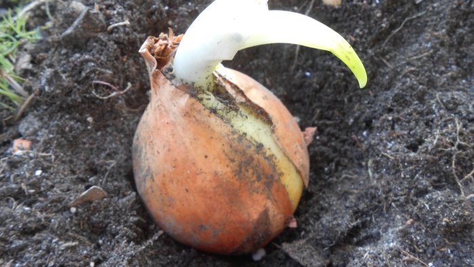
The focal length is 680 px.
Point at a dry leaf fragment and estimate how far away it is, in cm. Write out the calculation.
Pixel: (89, 196)
Edges: (69, 204), (104, 190)
Span in the image = √((104 − 69)² + (204 − 190)²) = 38 px
Real span ≈ 1.4 cm
Depth = focal length × real span / span in the image = 680 × 1.4 / 38 = 25.1 cm
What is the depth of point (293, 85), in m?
0.302
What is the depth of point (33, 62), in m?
0.282
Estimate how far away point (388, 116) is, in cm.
26.7
